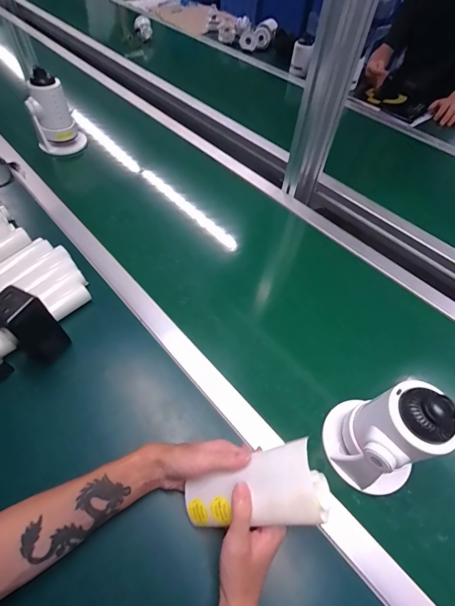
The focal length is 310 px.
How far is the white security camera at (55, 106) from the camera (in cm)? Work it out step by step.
Endpoints: (33, 67), (74, 154)
Physical size ≈ 24.4 cm
Apparent size = sqrt((74 - 33)^2 + (154 - 67)^2) = 96 px
Distance from the camera = focal length * physical size / apparent size = 310 * 24.4 / 96 = 78.8 cm
